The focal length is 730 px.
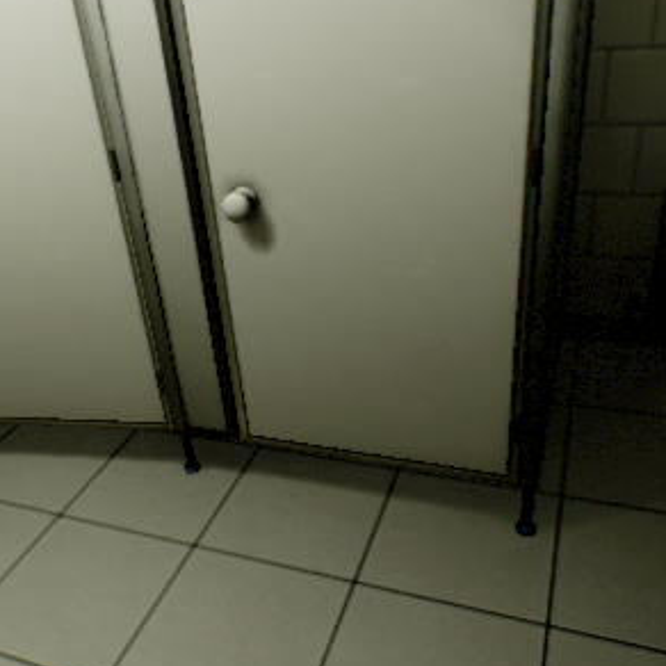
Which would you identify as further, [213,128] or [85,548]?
[85,548]

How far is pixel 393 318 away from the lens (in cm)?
193

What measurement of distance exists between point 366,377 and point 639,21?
152cm

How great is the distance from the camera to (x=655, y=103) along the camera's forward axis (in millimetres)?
2608

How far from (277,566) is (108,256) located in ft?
3.37

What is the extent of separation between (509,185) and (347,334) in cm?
58

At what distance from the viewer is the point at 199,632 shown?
187cm

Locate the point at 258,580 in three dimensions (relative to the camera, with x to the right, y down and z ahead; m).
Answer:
(-0.22, 0.70, 2.02)

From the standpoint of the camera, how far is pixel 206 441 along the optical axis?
2615mm

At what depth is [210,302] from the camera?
208cm

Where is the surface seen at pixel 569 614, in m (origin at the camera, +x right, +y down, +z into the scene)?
(0.59, 0.71, 1.88)

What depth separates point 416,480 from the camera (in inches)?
93.1

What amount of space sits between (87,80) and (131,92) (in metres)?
0.13

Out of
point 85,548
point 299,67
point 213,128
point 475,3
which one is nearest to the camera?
point 475,3

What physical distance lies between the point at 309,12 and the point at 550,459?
5.13 ft

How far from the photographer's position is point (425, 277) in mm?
1847

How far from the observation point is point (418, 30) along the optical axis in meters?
1.58

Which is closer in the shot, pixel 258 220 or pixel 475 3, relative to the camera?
pixel 475 3

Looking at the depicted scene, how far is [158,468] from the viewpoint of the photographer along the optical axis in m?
2.49

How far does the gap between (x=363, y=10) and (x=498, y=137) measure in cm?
40

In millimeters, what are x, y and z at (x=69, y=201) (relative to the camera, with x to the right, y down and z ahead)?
(-760, -373, 2037)

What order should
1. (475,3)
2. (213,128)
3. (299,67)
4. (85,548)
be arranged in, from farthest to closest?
(85,548), (213,128), (299,67), (475,3)
